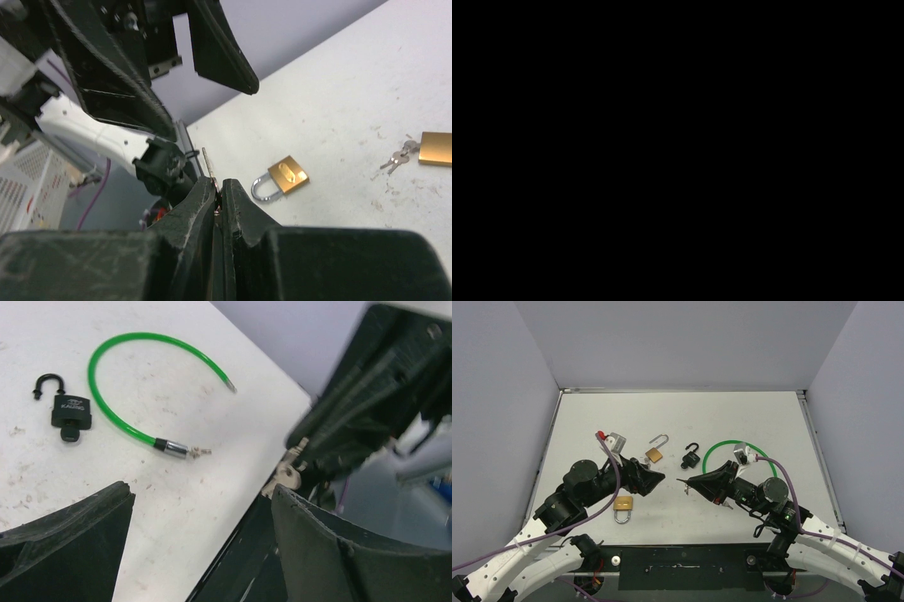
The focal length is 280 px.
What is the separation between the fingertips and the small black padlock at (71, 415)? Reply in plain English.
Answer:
Around 34.5 centimetres to the small black padlock at (71, 415).
